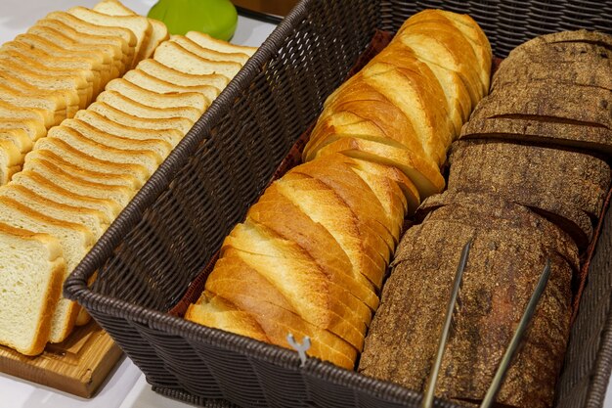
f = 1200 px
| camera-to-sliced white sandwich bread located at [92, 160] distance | 40 inches |
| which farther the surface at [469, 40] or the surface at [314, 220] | the surface at [469, 40] |
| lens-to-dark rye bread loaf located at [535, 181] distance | 35 inches |
